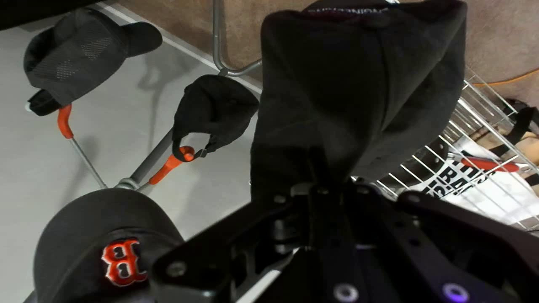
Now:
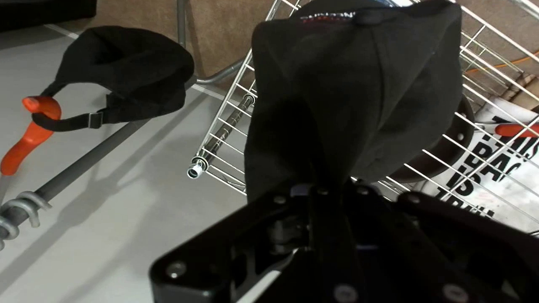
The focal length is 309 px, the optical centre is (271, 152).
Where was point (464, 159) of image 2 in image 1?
[433, 179]
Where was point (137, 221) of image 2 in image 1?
[186, 196]
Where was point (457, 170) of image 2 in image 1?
[428, 185]
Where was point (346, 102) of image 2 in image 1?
moved
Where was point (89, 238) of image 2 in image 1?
hidden
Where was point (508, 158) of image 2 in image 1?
[465, 181]
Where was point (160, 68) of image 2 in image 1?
[243, 118]
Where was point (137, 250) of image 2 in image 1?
[189, 218]
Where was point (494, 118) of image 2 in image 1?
[462, 151]
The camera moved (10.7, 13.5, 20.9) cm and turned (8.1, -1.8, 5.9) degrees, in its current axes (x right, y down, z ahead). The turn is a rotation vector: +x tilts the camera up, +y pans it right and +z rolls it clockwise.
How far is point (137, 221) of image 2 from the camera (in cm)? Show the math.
In image 1: (186, 196)
Lens distortion: small
With the camera's turn undone = (186, 196) rotated by (-8.1, 1.8, -5.9) degrees = (201, 250)
Parallax in x = 201 - 137 = 64 px
Pixels from centre = 201 - 271 = -70 px
Depth = (focal length * move right - pixels from centre * move ahead) / parallax = (309 * 10.7 - (-70) * 20.9) / 64 = (3306.3 - (-1463)) / 64 = 4769.3 / 64 = 74.5 cm
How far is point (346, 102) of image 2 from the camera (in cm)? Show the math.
In image 1: it moved, so can't triangulate
Depth by eye ~ 14.1 cm
